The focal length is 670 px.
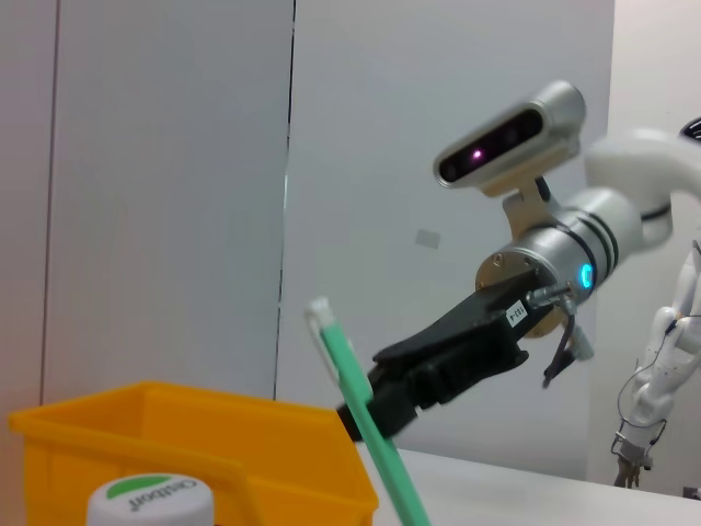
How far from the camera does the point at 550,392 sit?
79.8 cm

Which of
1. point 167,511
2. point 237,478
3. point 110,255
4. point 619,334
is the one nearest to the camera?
point 167,511

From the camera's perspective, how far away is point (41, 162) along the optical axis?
0.516 m

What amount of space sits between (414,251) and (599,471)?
6.260 feet

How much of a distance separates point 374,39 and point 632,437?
1.418 m

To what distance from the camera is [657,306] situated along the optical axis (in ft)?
7.852

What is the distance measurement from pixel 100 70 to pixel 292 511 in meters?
0.393

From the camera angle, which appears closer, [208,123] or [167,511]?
[167,511]

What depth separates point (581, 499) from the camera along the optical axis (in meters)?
0.687

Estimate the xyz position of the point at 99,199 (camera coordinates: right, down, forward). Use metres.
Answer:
(-0.209, -0.057, 0.576)

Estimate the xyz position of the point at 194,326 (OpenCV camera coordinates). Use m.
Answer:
(-0.160, 0.064, 0.719)

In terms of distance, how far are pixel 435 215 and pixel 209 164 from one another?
28.7 centimetres

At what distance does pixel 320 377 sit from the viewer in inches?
34.76

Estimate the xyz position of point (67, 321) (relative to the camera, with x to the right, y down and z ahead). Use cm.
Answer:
(-22.5, 4.5, 55.0)

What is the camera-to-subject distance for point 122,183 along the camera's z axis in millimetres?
602

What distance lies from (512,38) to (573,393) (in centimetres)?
43.0

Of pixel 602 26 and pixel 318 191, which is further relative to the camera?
pixel 318 191

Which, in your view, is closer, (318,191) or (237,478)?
(237,478)

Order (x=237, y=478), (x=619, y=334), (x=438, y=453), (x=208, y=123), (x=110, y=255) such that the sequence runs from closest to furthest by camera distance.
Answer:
(x=237, y=478) < (x=110, y=255) < (x=208, y=123) < (x=438, y=453) < (x=619, y=334)

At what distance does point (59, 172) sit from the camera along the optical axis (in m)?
0.533

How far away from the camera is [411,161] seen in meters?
0.848

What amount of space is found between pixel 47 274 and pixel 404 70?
51.4 centimetres

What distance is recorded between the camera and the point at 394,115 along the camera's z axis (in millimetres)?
854
